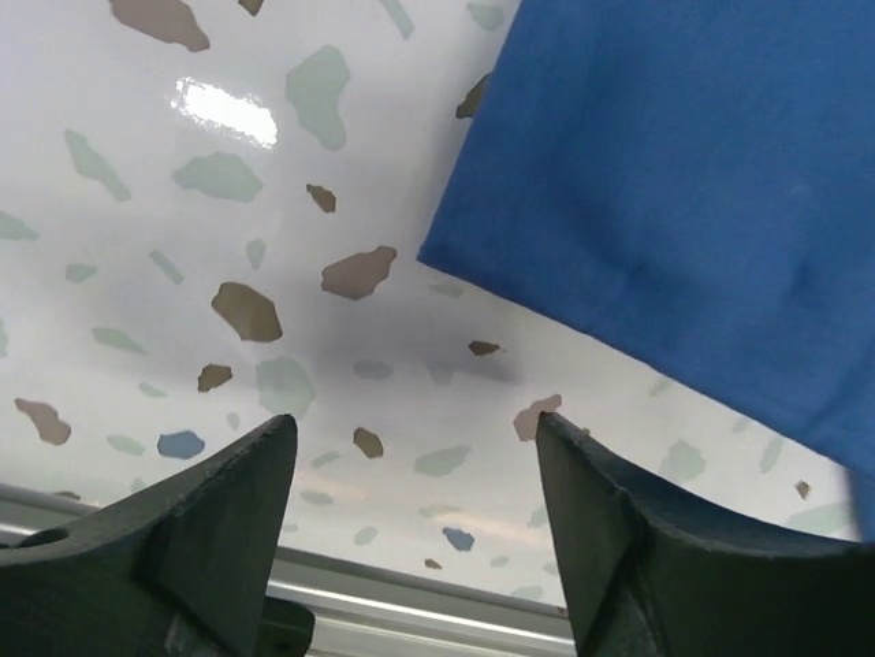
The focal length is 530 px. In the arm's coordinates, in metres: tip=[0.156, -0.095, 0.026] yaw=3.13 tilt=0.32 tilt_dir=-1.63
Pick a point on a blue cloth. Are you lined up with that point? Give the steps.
Blue cloth: pixel (661, 188)
Spot straight below the gripper: (418, 384)
Gap right in the picture ≈ 0.062 m
Gap up in the picture ≈ 0.061 m
Picture right, in the arm's axes = (cos(yaw), sin(yaw)) = (cos(3.13), sin(3.13)) = (-1.000, 0.012)
Picture up, in the arm's axes = (-sin(yaw), cos(yaw)) = (-0.012, -1.000)
Move = gap right · picture right + gap up · picture up = 0.062 · (-1.000, 0.012) + 0.061 · (-0.012, -1.000) = (-0.063, -0.060) m
New position = tip + move = (0.156, -0.095) + (-0.063, -0.060) = (0.093, -0.155) m
Length of the move = √((-0.063)² + (-0.060)²) = 0.087 m
Lined up (within 0.02 m)? 0.087 ≥ 0.02, so no
